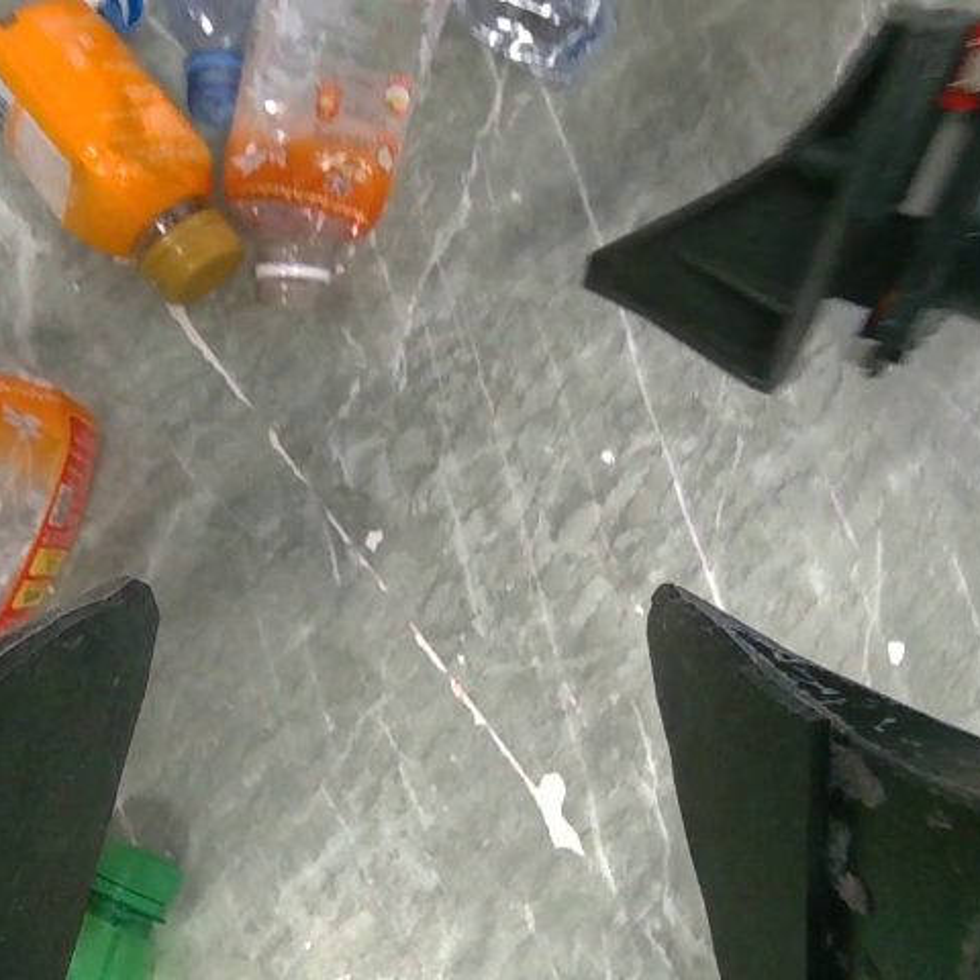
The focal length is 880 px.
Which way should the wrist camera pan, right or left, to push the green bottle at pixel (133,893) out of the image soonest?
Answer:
Right.
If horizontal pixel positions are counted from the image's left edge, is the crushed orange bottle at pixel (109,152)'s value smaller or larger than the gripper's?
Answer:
Smaller.
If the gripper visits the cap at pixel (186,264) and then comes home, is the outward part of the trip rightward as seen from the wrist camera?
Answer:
No.
